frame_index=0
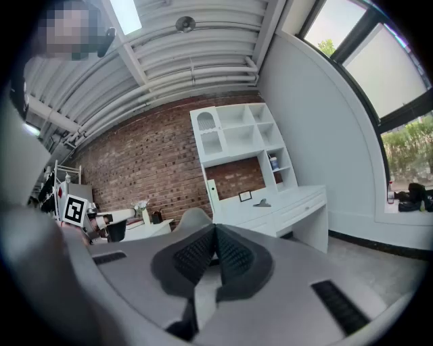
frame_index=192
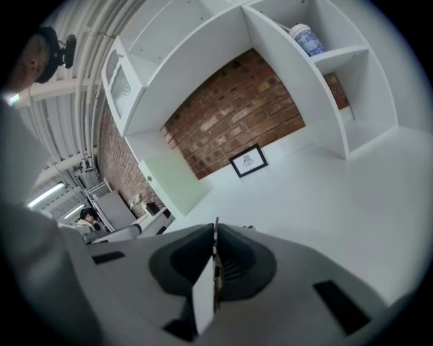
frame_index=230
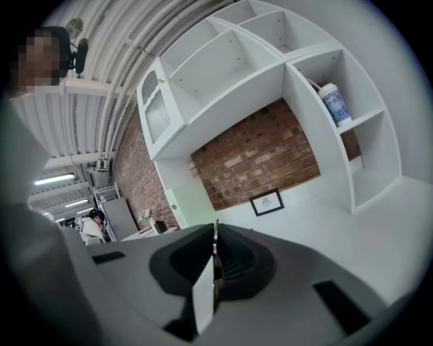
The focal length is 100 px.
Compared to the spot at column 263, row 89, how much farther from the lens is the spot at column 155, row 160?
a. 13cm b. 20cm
b. 20cm
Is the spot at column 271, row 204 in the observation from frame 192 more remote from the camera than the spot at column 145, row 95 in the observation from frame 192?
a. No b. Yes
a. No
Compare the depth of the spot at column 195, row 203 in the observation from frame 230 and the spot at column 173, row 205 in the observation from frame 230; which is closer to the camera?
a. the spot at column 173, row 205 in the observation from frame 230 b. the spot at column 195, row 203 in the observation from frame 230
a. the spot at column 173, row 205 in the observation from frame 230
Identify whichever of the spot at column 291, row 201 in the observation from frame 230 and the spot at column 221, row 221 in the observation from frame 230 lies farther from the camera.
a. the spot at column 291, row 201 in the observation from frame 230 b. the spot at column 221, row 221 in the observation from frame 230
b. the spot at column 221, row 221 in the observation from frame 230
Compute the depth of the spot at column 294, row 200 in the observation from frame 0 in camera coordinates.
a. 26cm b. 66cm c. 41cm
b. 66cm
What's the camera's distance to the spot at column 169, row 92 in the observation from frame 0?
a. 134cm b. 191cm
a. 134cm
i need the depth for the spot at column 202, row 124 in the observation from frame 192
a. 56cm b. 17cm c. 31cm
a. 56cm
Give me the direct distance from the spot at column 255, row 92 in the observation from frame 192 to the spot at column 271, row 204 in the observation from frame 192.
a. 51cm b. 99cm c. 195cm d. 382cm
a. 51cm
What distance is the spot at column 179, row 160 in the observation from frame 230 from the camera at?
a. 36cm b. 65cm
b. 65cm
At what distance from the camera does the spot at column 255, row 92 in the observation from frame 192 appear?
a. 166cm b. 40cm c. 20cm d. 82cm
b. 40cm
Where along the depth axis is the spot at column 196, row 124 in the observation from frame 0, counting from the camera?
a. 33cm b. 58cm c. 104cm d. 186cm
c. 104cm
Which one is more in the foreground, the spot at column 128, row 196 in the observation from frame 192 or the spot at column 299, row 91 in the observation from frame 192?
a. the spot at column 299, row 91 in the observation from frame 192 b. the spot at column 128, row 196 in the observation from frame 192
a. the spot at column 299, row 91 in the observation from frame 192
